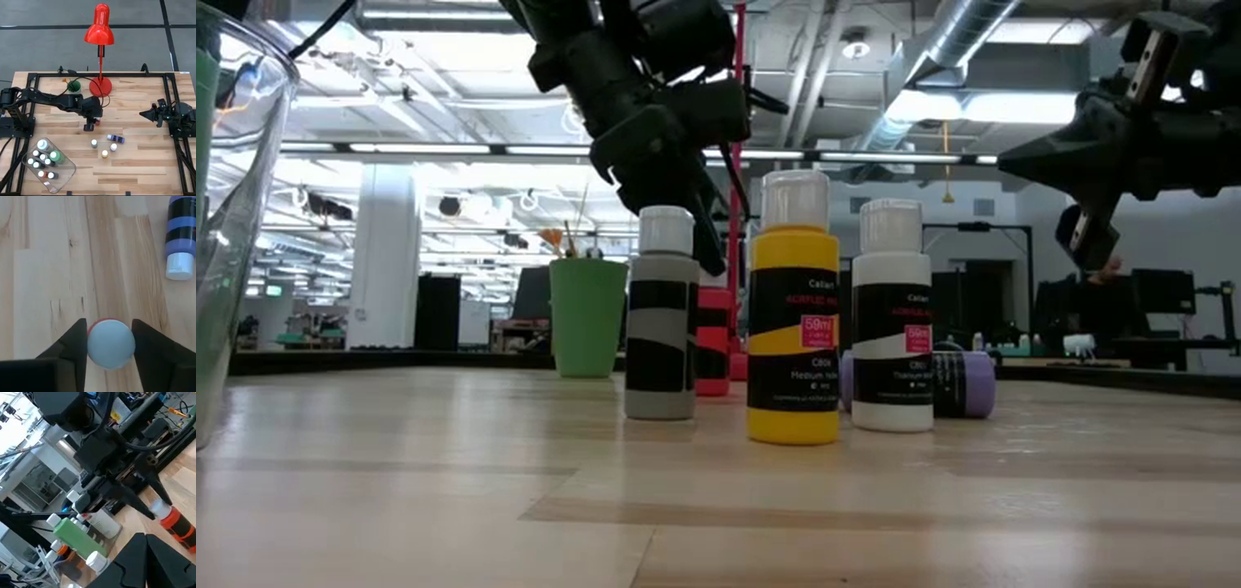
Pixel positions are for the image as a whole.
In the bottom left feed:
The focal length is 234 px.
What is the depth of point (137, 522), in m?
0.594
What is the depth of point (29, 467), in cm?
475.2
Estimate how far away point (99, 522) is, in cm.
61.1
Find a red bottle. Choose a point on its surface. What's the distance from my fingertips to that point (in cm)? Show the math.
Where the fingertips would meet: at (147, 543), depth ~ 10.9 cm
Red bottle: at (182, 529), depth ~ 33.7 cm
Ahead = object depth - fingertip depth = 33.7 - 10.9 = 22.8 cm
Right of the fingertips ~ 7.3 cm
Down from the fingertips ~ 1.9 cm
Total distance = sqrt(ahead**2 + right**2 + down**2) = sqrt(22.8**2 + 7.3**2 + 1.9**2) = 24.0 cm
